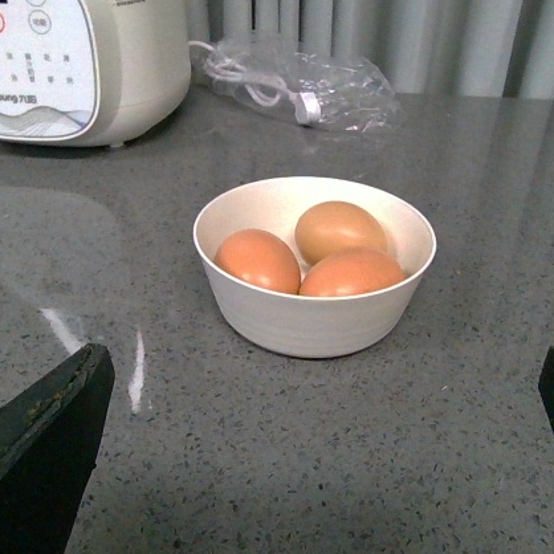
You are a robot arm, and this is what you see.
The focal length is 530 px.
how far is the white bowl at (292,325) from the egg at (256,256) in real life 4.0 centimeters
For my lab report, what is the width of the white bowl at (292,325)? 10.5 centimeters
